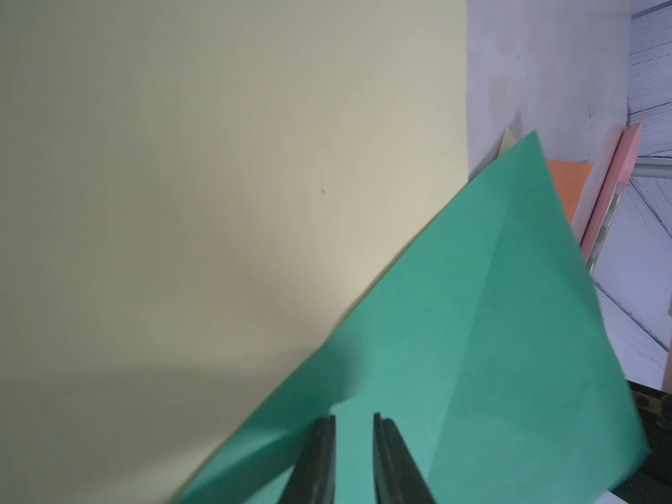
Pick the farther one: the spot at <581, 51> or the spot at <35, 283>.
The spot at <581, 51>.
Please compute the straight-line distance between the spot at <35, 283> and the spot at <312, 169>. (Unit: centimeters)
Approx. 4.8 cm.
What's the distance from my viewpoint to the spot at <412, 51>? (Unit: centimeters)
Approx. 7.7 cm.
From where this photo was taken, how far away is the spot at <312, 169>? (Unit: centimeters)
Approx. 6.4 cm.
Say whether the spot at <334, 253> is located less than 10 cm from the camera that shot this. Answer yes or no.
Yes.
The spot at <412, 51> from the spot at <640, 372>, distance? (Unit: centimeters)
Approx. 81.2 cm.
